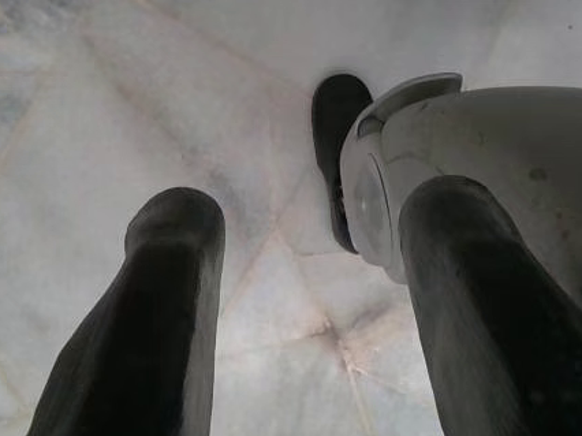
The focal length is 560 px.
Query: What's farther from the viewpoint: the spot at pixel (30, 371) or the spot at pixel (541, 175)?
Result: Looks like the spot at pixel (30, 371).
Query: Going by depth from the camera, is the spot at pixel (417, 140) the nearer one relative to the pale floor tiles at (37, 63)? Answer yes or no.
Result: yes
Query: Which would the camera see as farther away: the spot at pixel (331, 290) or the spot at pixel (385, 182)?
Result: The spot at pixel (331, 290) lies farther out.
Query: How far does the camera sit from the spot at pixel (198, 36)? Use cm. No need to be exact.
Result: Its depth is about 57 centimeters.
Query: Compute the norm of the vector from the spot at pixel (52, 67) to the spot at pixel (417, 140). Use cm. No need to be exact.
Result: I'd say 48 centimeters.
